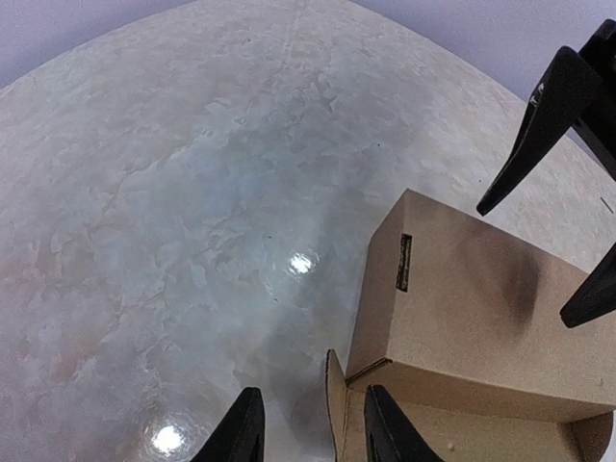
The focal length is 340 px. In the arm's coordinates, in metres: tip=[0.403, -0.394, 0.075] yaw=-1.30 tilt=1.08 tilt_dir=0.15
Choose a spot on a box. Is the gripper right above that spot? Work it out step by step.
Box: at (460, 332)
Spot straight below the gripper: (283, 415)
Offset right in the image ≈ 0.067 m
Offset up in the image ≈ 0.027 m
Image right, in the arm's axes = (cos(yaw), sin(yaw)) = (cos(-1.30), sin(-1.30)) = (0.267, -0.964)
Image up, in the arm's axes = (-sin(yaw), cos(yaw)) = (0.964, 0.267)
Move = offset right × image right + offset up × image up = 0.067 × (0.267, -0.964) + 0.027 × (0.964, 0.267) = (0.044, -0.057) m
Goal = tip + move = (0.403, -0.394) + (0.044, -0.057) = (0.447, -0.451) m
Distance to move = √(0.044² + (-0.057)²) = 0.072 m
Lined up (within 0.02 m)? 0.072 ≥ 0.02, so no
